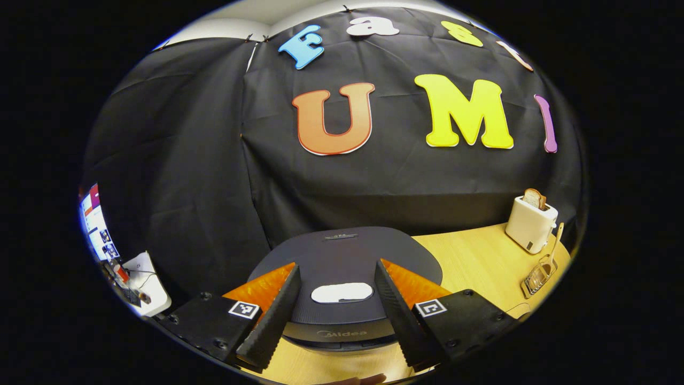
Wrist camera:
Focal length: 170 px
How far from the camera would you say the point at (220, 154) is? Use a full sentence.

The camera depth at the point at (220, 154) is 55.6 cm.

From where the camera is, is the point at (248, 200) the more distant one compared to the point at (336, 115)? Write 1 for yes and 0 for no.

1

What is the depth value of the point at (302, 139)? Use a full sentence.

The camera is separated from the point at (302, 139) by 56.7 cm.

Between the point at (323, 91) and the point at (451, 132), which is further from where the shot was taken? Use a full sentence.

As for the point at (451, 132) and the point at (323, 91), the farther away is the point at (323, 91).

How much distance separates the camera from the point at (459, 274)? Use a full sentence.

From the lens, the point at (459, 274) is about 31.2 cm away.

